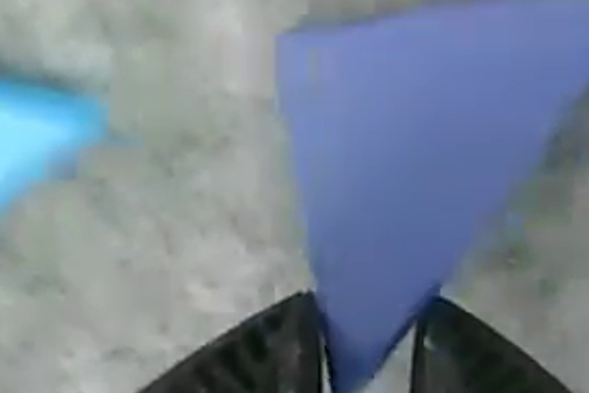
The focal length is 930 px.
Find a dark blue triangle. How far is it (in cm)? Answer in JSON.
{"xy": [430, 67], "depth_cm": 11.5}
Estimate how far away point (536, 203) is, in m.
0.133
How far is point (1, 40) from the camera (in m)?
0.123
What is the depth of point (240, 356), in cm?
11.2
